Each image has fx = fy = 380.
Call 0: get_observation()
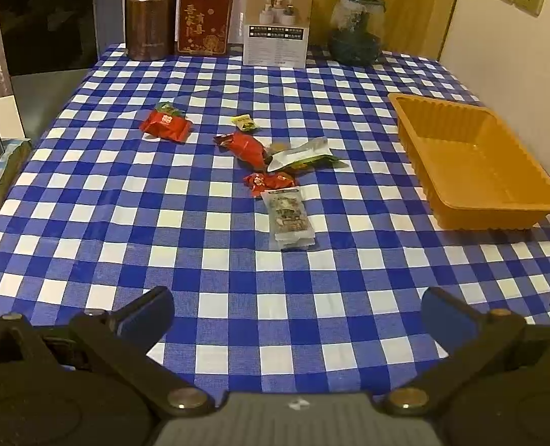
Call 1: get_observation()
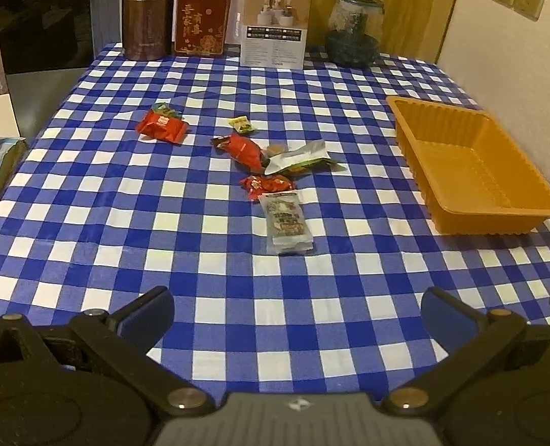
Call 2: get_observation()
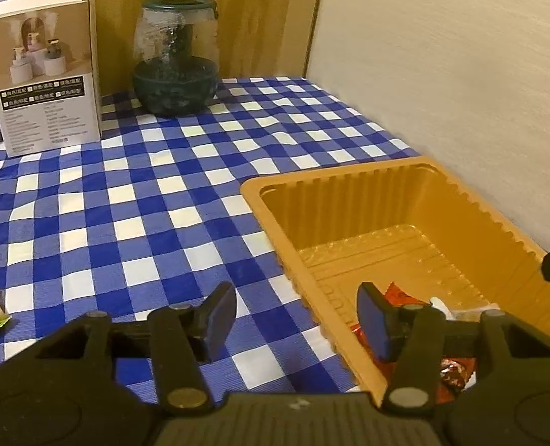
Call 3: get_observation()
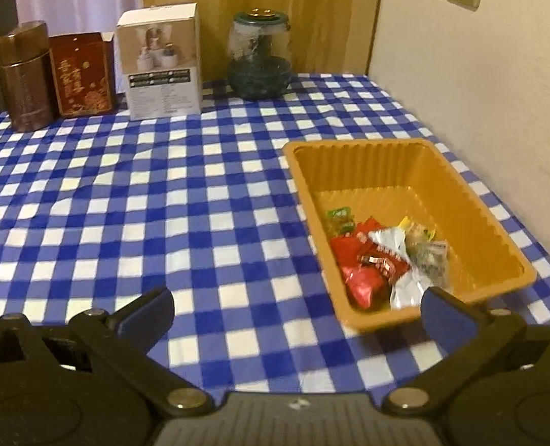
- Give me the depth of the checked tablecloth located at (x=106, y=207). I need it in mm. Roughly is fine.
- 468 mm
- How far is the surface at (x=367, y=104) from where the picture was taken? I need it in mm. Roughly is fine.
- 716 mm
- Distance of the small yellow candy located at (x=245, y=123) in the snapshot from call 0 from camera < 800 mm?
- Yep
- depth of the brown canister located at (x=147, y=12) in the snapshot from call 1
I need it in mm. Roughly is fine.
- 646 mm
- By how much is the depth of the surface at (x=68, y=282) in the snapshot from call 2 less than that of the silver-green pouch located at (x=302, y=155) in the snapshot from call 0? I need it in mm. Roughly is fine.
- 226 mm
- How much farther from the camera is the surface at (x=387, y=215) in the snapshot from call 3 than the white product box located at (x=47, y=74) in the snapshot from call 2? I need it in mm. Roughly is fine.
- 121 mm
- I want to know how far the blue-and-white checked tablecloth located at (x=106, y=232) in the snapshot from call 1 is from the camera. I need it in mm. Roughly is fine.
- 386 mm
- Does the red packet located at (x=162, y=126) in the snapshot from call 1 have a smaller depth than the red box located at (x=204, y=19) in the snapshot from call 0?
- Yep
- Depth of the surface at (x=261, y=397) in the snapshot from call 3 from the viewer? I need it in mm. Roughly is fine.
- 63 mm
